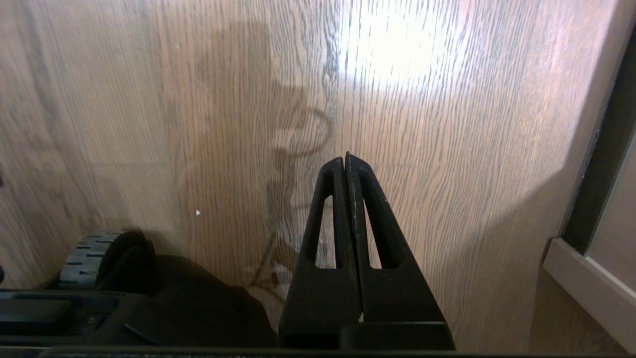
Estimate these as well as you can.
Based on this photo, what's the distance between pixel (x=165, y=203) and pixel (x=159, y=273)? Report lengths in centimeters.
13.9
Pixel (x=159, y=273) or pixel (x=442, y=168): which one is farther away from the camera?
pixel (x=159, y=273)
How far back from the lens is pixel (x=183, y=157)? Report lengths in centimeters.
48.4
